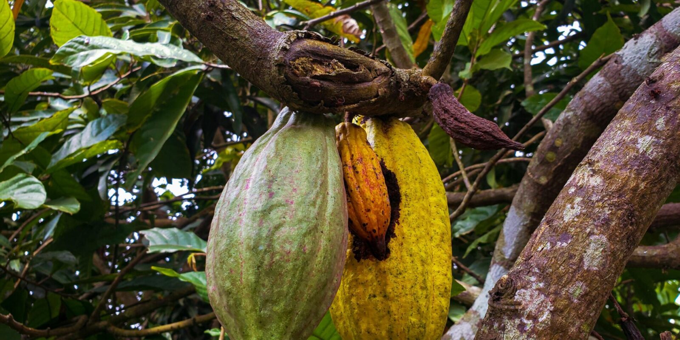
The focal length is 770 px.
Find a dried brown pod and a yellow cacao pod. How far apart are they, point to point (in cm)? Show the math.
Dried brown pod: at (466, 122), depth: about 53.0 cm
Yellow cacao pod: at (364, 189), depth: about 53.8 cm
Difference in the image plane: about 8.4 cm
Depth difference = 53.8 - 53.0 = 0.8 cm
Straight-line distance = sqrt(difference in the image plane^2 + depth difference^2) = sqrt(8.4^2 + 0.8^2) = 8.4 cm
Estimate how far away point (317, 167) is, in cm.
52.0
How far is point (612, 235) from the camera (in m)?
0.517
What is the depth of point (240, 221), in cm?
49.4
